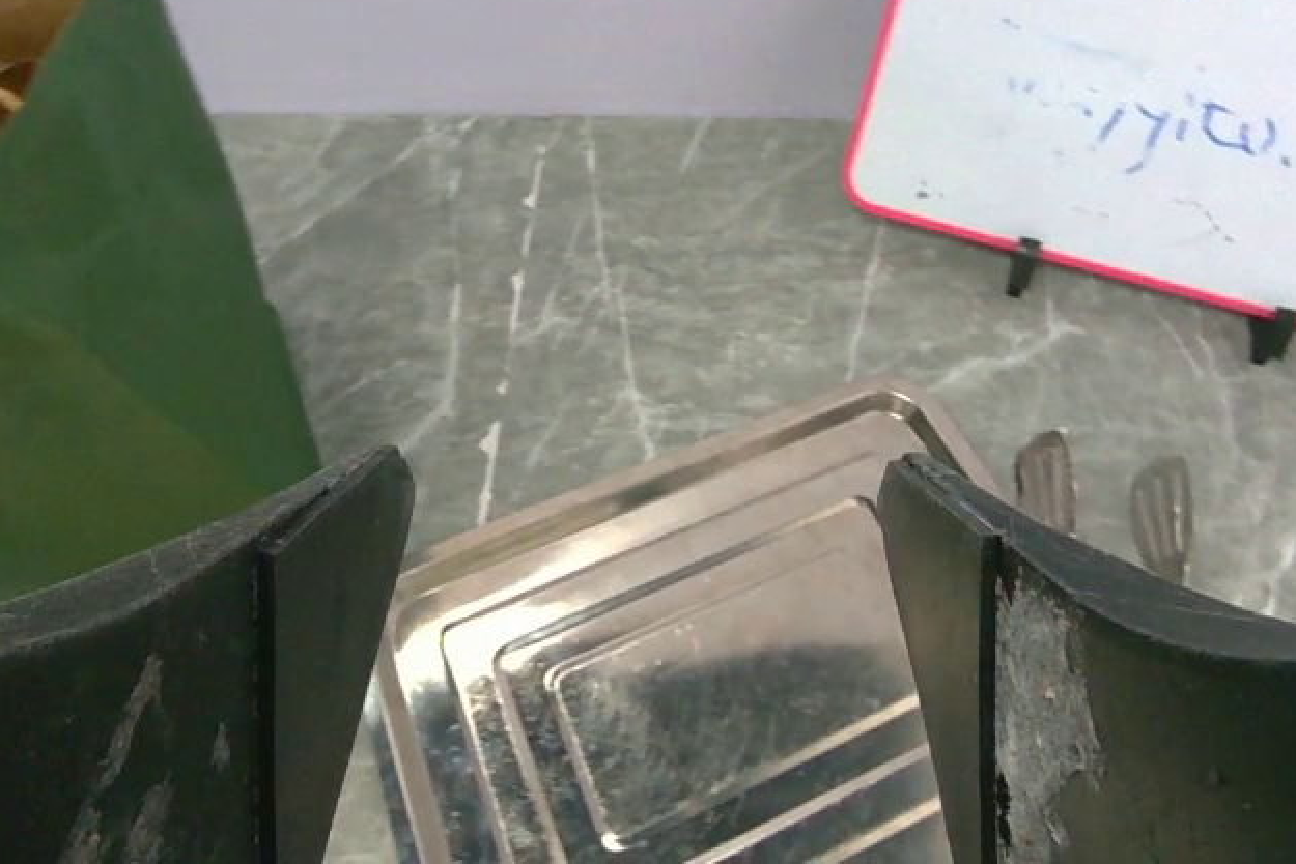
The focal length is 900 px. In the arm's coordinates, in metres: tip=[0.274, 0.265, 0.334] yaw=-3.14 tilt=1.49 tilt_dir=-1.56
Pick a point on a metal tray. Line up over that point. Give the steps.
Metal tray: pixel (645, 697)
Going straight down, the gripper lands at: (688, 812)
Error right in the picture ~ -0.021 m
Error up in the picture ~ 0.051 m
Picture right, in the arm's axes = (cos(yaw), sin(yaw)) = (cos(-3.14), sin(-3.14)) = (-1.000, -0.002)
Picture up, in the arm's axes = (-sin(yaw), cos(yaw)) = (0.002, -1.000)
Move = error right * picture right + error up * picture up = -0.021 * (-1.000, -0.002) + 0.051 * (0.002, -1.000) = (0.021, -0.051) m
Target = tip + move = (0.274, 0.265) + (0.021, -0.051) = (0.295, 0.214) m
Length of the move = sqrt(0.021**2 + (-0.051)**2) = 0.055 m
Already lined up (within 0.02 m)? 0.055 >= 0.02, so no
